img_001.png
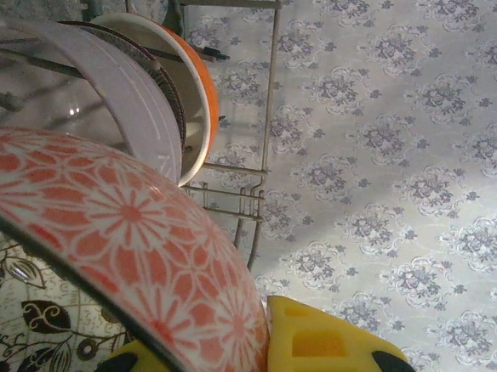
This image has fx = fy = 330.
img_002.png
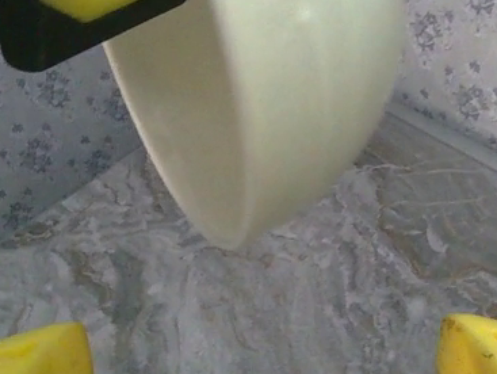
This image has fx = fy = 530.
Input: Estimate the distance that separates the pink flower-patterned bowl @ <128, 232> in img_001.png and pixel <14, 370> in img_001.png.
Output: approx. 9.3 centimetres
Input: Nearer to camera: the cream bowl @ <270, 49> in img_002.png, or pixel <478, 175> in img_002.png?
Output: the cream bowl @ <270, 49> in img_002.png
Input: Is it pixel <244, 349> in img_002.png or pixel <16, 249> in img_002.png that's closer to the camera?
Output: pixel <244, 349> in img_002.png
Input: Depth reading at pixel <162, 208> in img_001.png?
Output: approx. 6.3 centimetres
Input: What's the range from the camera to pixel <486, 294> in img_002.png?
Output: approx. 44.1 centimetres
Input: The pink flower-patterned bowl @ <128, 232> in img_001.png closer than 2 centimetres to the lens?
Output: no
